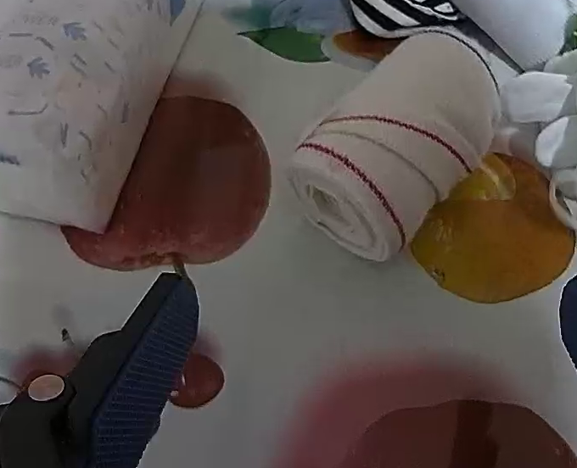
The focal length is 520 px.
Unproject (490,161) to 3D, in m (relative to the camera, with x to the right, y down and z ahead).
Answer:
(0.079, -0.027, 0.193)

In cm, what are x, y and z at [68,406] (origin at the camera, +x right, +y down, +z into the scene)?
(-3.7, 3.0, 8.0)

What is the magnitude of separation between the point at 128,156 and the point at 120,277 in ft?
0.149

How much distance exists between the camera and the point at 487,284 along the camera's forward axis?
0.549 feet

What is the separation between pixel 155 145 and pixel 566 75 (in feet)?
0.533

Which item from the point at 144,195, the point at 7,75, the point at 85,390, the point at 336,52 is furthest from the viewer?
the point at 336,52

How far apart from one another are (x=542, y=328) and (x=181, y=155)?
146mm

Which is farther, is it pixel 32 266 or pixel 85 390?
pixel 32 266

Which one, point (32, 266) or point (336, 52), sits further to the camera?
point (336, 52)

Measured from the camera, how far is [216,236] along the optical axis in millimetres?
181

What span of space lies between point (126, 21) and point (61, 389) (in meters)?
0.126

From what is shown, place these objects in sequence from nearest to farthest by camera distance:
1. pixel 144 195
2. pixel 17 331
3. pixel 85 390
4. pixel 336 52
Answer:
pixel 85 390, pixel 17 331, pixel 144 195, pixel 336 52

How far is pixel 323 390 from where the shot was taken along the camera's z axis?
0.504 ft

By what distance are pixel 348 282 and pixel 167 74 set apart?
0.119 meters

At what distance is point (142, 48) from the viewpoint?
0.567ft

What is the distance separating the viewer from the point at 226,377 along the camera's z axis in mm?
156

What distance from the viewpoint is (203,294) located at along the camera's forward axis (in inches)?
6.72

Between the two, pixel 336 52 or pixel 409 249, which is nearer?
pixel 409 249

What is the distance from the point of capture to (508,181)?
18.8 cm

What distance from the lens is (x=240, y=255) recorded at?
17.7cm

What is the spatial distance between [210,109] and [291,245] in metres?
0.072

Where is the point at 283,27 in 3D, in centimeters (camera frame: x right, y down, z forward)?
(-0.4, -9.8, 23.7)

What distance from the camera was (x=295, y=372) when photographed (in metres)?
0.157
